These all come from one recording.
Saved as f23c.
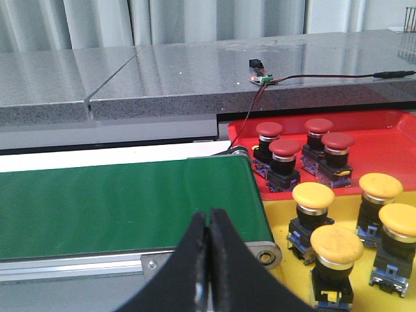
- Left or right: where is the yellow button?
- Right
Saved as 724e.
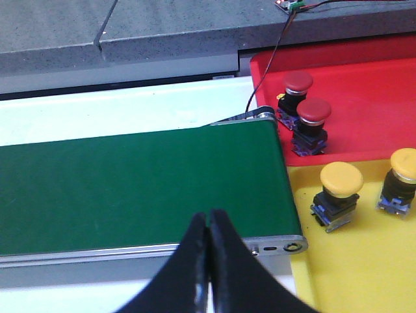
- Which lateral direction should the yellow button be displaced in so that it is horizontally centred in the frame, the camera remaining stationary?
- Left
